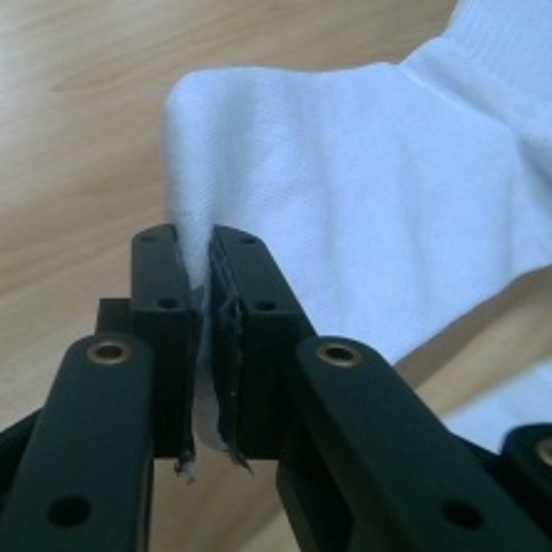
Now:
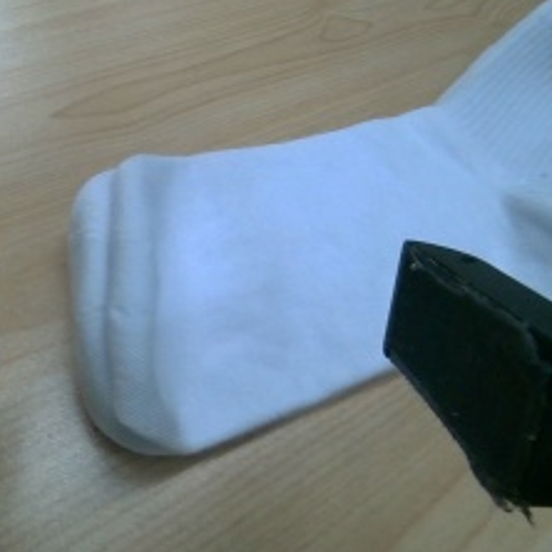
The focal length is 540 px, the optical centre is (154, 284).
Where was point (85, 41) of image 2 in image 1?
[73, 31]
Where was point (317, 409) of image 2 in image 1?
hidden
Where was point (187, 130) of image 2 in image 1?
[161, 90]
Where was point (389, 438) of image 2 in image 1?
hidden
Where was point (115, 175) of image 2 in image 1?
moved
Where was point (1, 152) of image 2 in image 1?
[13, 120]
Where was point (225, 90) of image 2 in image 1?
[191, 57]
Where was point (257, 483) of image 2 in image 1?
hidden
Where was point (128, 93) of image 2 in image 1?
[111, 67]
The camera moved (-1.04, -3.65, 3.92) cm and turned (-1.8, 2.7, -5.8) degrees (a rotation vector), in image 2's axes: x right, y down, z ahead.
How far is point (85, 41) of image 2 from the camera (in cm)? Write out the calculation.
Match in image 1: (73, 31)
Lens distortion: small
Without the rotation = (73, 31) rotated by (1.8, -2.7, 5.8) degrees = (73, 0)
Parallax in y = 0 - 41 = -41 px
Pixels from centre = 0 - 284 = -284 px
Depth = (focal length * move down - pixels from centre * move ahead) / parallax = (540 * (-3.65) - (-284) * 3.92) / (-41) = (-1971 - (-1113.28)) / (-41) = -857.72 / (-41) = 20.9 cm
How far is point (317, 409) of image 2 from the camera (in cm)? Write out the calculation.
Match in image 1: hidden, so can't triangulate
Depth by eye: about 14.4 cm
